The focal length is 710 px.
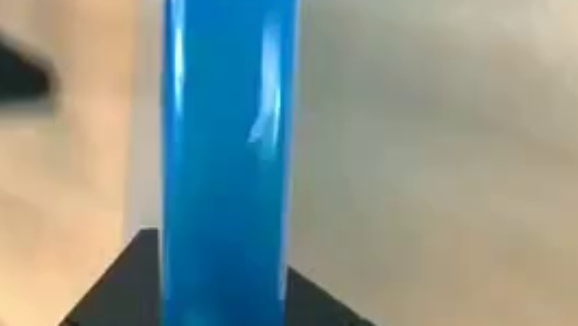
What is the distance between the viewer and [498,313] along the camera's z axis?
0.515 feet

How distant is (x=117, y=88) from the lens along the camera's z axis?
206 millimetres

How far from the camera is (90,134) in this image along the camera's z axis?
8.33 inches

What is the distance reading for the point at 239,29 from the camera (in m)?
0.06

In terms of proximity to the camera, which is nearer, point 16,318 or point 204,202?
point 204,202

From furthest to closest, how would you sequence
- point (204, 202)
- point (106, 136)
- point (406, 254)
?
point (106, 136) > point (406, 254) > point (204, 202)

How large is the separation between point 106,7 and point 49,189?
63mm

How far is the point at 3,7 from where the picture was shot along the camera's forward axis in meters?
0.23

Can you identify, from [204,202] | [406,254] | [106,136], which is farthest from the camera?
[106,136]

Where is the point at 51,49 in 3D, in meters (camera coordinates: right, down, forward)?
(-0.077, -0.037, 0.219)

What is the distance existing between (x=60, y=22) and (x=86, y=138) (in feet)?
0.13

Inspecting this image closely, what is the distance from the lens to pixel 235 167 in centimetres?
6.2

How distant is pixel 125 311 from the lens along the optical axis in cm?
7.5

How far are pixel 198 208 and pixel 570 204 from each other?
106 millimetres

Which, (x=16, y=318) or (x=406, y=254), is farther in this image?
(x=16, y=318)

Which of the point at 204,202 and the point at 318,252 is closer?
the point at 204,202

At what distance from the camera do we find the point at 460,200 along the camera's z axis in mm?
159

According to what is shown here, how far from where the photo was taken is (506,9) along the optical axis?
153 millimetres

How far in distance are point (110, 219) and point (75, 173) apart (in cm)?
2.0

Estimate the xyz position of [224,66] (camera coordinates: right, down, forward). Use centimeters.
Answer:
(-0.6, -0.8, 6.1)

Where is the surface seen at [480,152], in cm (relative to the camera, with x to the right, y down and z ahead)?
(3.8, -0.2, 15.7)
